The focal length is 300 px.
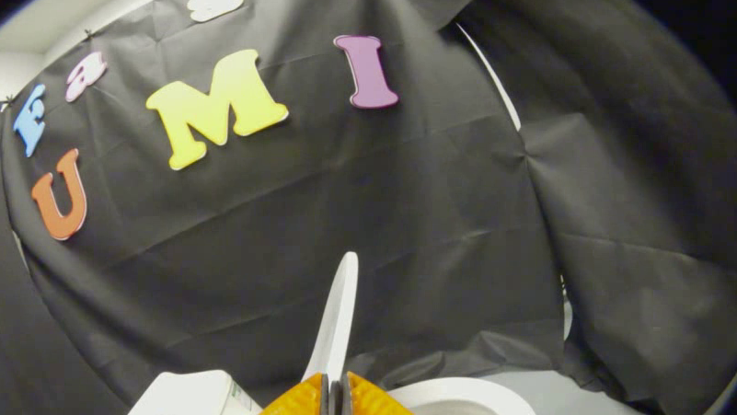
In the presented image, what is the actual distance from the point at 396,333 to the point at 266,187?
717 mm

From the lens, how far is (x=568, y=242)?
0.763 m

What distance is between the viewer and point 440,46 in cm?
83.4

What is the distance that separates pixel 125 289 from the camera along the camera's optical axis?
30.15 inches

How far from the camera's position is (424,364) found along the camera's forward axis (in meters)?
0.959

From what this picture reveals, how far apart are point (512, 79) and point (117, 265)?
4.807 feet

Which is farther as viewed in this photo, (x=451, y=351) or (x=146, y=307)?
(x=451, y=351)

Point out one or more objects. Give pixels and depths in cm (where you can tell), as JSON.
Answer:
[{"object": "thin white plastic toilet lid", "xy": [339, 308]}, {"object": "white bowl", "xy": [477, 414], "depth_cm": 35.5}]

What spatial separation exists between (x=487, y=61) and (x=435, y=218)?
627 millimetres

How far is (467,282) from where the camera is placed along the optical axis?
0.952 meters

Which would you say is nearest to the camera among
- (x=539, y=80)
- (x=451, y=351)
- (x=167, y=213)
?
(x=539, y=80)

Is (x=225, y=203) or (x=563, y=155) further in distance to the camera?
(x=225, y=203)

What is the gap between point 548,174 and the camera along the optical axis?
0.775 metres

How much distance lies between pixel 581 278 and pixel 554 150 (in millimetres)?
443

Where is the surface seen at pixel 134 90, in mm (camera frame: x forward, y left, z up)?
(704, 771, 526)

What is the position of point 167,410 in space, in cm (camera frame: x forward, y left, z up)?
(28.1, 32.4, -36.5)

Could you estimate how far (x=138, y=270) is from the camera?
30.53 inches

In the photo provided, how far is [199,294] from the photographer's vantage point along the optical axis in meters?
0.826
